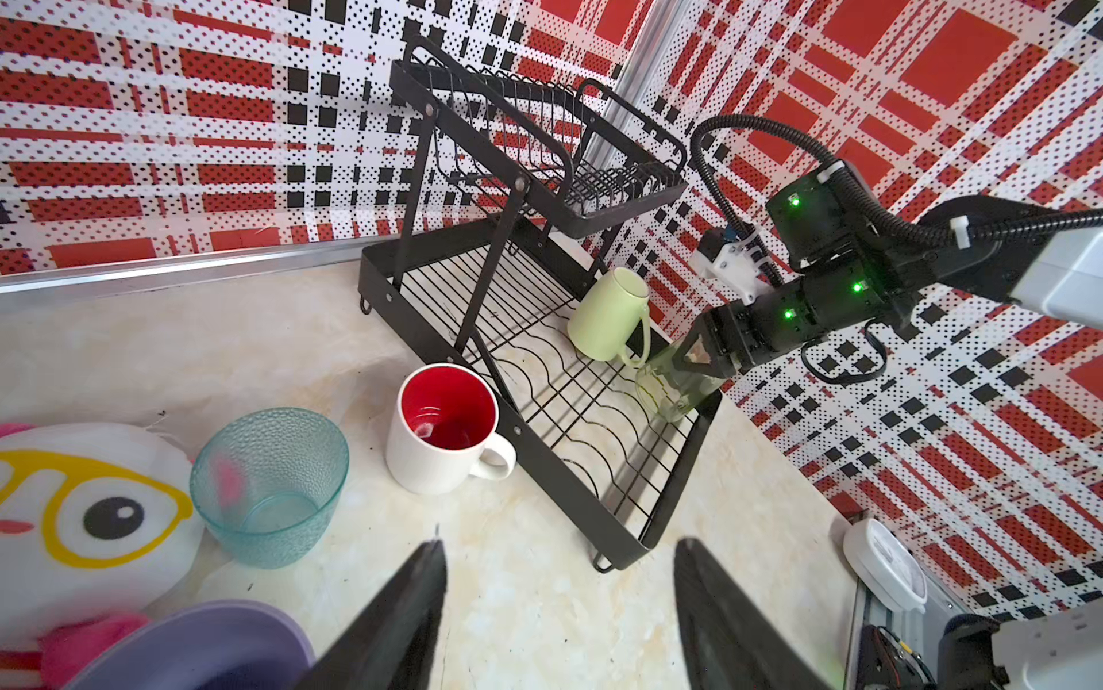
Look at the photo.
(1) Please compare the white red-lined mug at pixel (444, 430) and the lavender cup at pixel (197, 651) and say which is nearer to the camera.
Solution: the lavender cup
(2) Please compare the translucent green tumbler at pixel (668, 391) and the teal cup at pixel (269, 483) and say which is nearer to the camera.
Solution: the teal cup
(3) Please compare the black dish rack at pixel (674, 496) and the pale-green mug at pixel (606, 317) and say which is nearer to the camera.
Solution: the black dish rack
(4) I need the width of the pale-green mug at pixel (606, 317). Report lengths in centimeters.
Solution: 9.8 centimeters
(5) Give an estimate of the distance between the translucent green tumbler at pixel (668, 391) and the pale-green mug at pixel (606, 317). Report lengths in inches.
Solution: 4.9 inches
